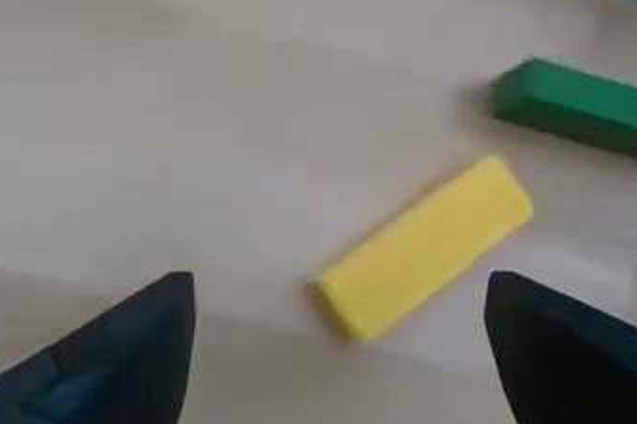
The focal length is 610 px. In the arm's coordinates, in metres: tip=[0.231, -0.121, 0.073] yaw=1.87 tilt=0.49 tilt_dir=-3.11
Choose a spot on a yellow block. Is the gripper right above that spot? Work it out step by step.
Yellow block: at (424, 245)
Spot straight below the gripper: (283, 283)
Offset right in the image ≈ 0.044 m
Offset up in the image ≈ 0.013 m
Image right, in the arm's axes = (cos(yaw), sin(yaw)) = (cos(1.87), sin(1.87)) = (-0.295, 0.956)
Image up, in the arm's axes = (-sin(yaw), cos(yaw)) = (-0.956, -0.295)
Move = offset right × image right + offset up × image up = 0.044 × (-0.295, 0.956) + 0.013 × (-0.956, -0.295) = (-0.025, 0.038) m
Goal = tip + move = (0.231, -0.121) + (-0.025, 0.038) = (0.206, -0.083) m
Distance to move = √((-0.025)² + 0.038²) = 0.045 m
Lined up (within 0.02 m)? 0.045 ≥ 0.02, so no
